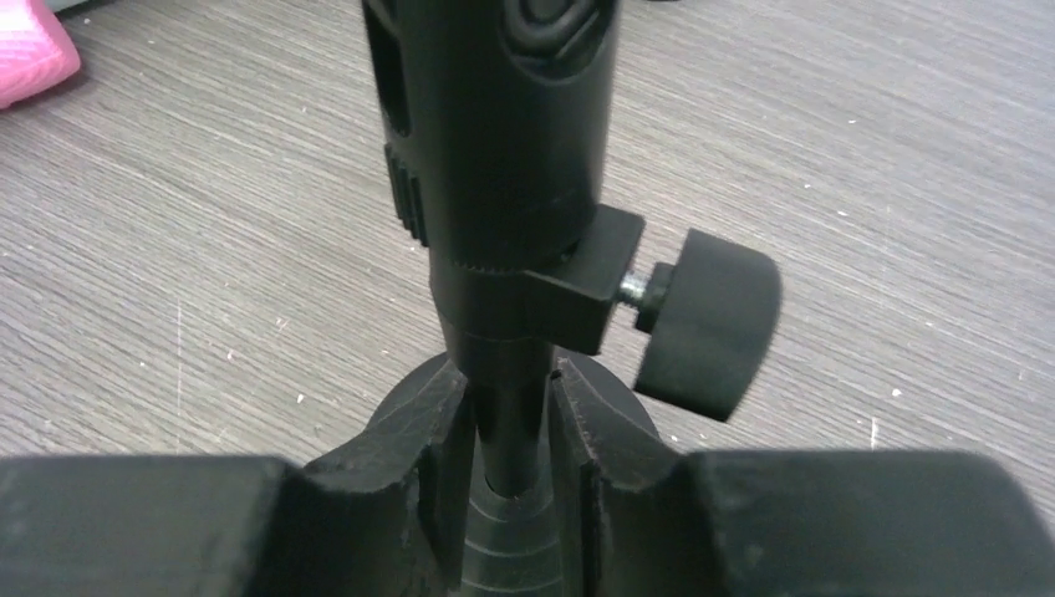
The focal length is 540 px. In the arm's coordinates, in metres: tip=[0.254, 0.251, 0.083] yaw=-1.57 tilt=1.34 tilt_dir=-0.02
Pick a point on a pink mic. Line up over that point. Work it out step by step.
Pink mic: pixel (37, 52)
Spot straight below the gripper: (509, 370)
Error right in the picture ≈ -0.204 m
Error up in the picture ≈ 0.151 m
Picture right, in the arm's axes = (cos(yaw), sin(yaw)) = (cos(-1.57), sin(-1.57)) = (0.001, -1.000)
Picture up, in the arm's axes = (-sin(yaw), cos(yaw)) = (1.000, 0.001)
Move = error right × picture right + error up × picture up = -0.204 × (0.001, -1.000) + 0.151 × (1.000, 0.001) = (0.151, 0.204) m
Goal = tip + move = (0.254, 0.251) + (0.151, 0.204) = (0.405, 0.455) m
Length of the move = √(0.151² + 0.204²) = 0.254 m
Lined up already (within 0.02 m)? 0.254 ≥ 0.02, so no
